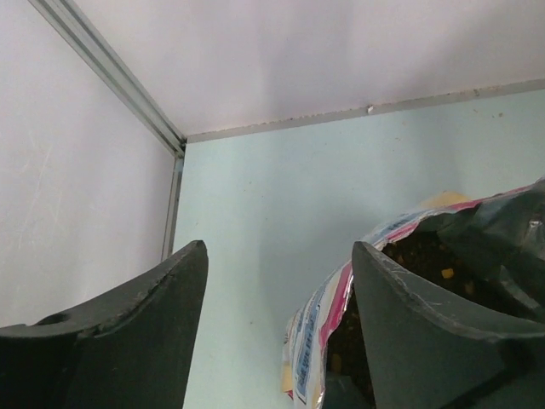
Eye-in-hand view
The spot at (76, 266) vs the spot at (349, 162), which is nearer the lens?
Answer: The spot at (76, 266) is nearer the lens.
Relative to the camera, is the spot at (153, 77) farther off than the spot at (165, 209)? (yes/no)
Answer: No.
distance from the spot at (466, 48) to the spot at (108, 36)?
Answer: Close to 52.2 cm.
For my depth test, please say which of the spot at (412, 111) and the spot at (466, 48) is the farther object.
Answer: The spot at (412, 111) is more distant.
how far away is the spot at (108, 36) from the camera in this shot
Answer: Roughly 52.5 cm from the viewpoint.
